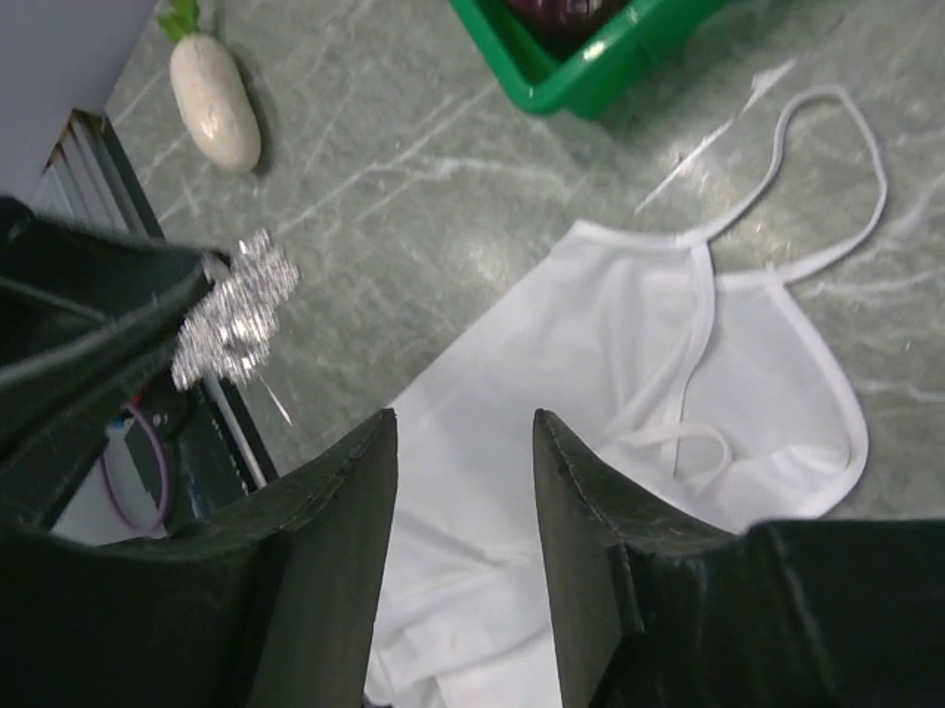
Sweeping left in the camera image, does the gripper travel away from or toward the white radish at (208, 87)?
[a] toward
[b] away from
[a] toward
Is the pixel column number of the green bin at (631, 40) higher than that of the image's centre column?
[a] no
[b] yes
[b] yes
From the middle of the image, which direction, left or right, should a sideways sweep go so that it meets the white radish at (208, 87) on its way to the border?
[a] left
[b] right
[a] left
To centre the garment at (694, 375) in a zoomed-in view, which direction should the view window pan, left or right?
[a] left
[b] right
[b] right
